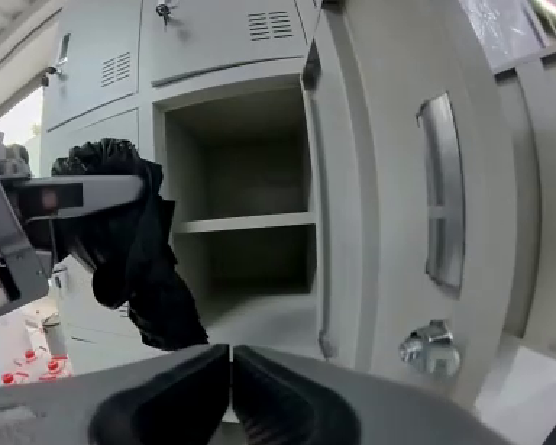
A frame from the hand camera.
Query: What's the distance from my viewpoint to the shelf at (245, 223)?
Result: ~384 mm
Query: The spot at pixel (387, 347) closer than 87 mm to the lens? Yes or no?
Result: No
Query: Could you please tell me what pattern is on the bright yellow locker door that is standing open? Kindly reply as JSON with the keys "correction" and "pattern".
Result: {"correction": "The open locker door is light grey, not bright yellow.", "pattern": "none, it is plain"}
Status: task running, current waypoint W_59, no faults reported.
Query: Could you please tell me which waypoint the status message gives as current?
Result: Waypoint W_59
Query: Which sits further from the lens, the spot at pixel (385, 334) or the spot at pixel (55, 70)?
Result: The spot at pixel (55, 70)
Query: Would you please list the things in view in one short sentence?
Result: I can see grey lockers with one open door, an inner shelf, a black fabric-like item, parts of a robot, and some red-capped containers.
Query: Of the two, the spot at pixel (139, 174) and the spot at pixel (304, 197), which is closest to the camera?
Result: The spot at pixel (139, 174)
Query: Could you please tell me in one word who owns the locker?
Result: Unknown
